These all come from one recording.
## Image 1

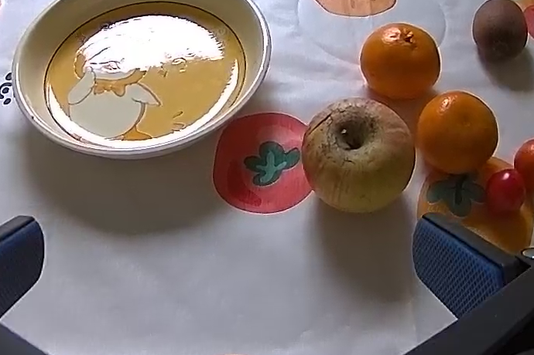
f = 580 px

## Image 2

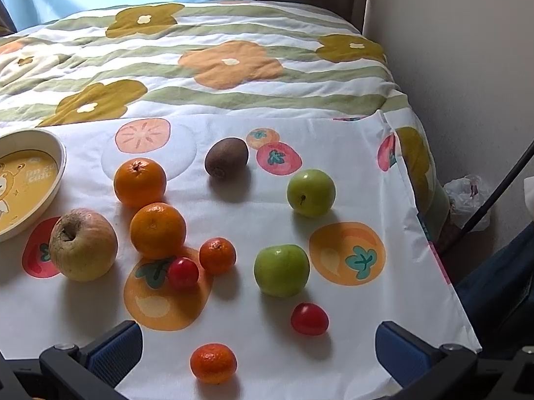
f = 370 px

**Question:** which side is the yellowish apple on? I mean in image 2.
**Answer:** Left.

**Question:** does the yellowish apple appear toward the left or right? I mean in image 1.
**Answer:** Right.

